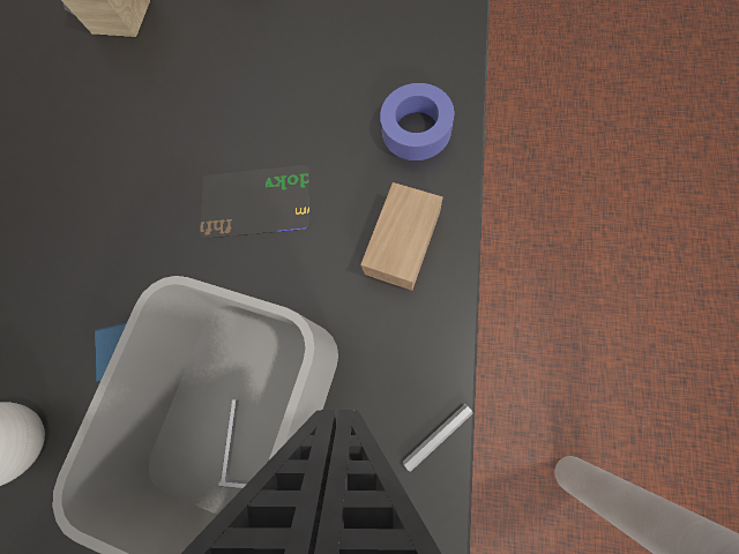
### So how far is the hex key at [229, 451] from the point at [719, 172]? (Unit: centimeters)
Straight line: 154.9 cm.

### So how far is the point at [51, 424] from the block at [402, 236]? (Unit: centimeters)
Straight line: 28.0 cm.

### So how far is the point at [195, 152] from the bin at [181, 414]? (Unit: centimeters)
Straight line: 20.4 cm.

### So how far is the point at [644, 347] from the point at [224, 372]? (Unit: centimeters)
Straight line: 119.7 cm.

